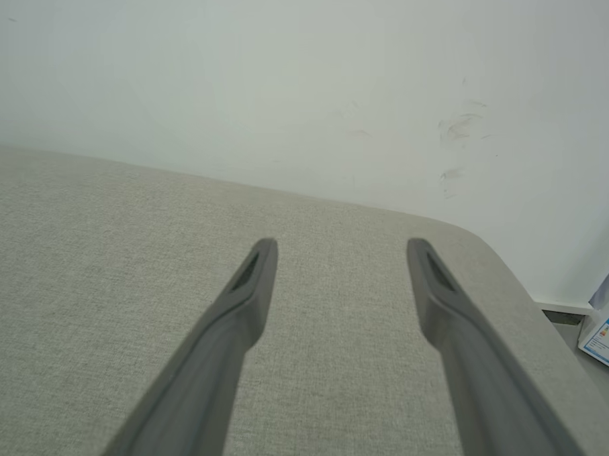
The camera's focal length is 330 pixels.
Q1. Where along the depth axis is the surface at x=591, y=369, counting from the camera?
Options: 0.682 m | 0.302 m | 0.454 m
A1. 0.682 m

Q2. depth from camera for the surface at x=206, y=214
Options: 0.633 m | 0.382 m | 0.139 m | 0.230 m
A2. 0.382 m

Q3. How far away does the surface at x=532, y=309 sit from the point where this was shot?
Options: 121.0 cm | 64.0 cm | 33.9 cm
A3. 33.9 cm

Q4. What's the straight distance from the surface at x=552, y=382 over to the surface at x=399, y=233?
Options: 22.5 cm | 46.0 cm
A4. 22.5 cm

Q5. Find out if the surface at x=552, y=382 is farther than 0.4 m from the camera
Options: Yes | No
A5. No

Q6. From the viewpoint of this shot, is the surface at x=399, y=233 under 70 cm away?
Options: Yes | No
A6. Yes

